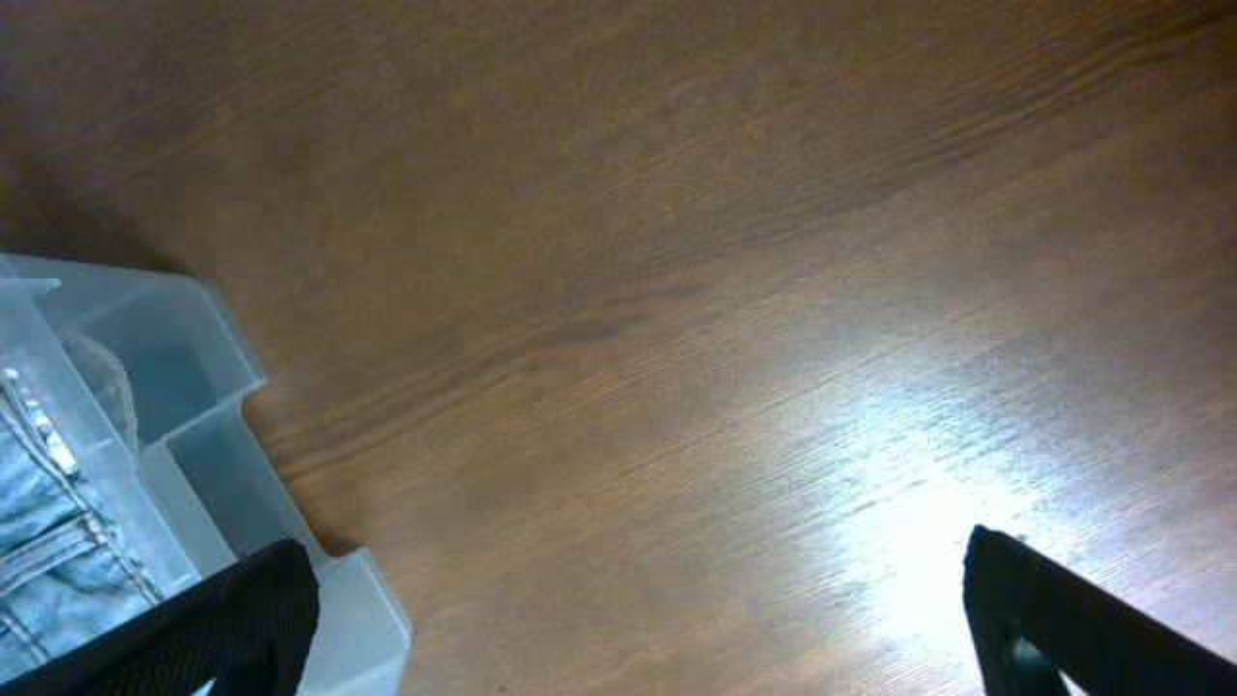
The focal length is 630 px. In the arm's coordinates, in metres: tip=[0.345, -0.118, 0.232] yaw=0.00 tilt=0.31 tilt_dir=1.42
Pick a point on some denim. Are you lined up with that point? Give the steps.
Denim: at (74, 582)
Going straight down, the gripper lands at: (593, 358)
Gap right in the picture ≈ -0.200 m
Gap up in the picture ≈ -0.074 m
Picture right, in the arm's axes = (cos(yaw), sin(yaw)) = (cos(0.00), sin(0.00)) = (1.000, 0.000)
Picture up, in the arm's axes = (-sin(yaw), cos(yaw)) = (0.000, 1.000)
Move = gap right × picture right + gap up × picture up = -0.200 × (1.000, 0.000) + (-0.074) × (0.000, 1.000) = (-0.200, -0.074) m
Goal = tip + move = (0.345, -0.118) + (-0.200, -0.074) = (0.145, -0.192) m
Length of the move = √((-0.200)² + (-0.074)²) = 0.213 m
Lined up (within 0.02 m)? 0.213 ≥ 0.02, so no
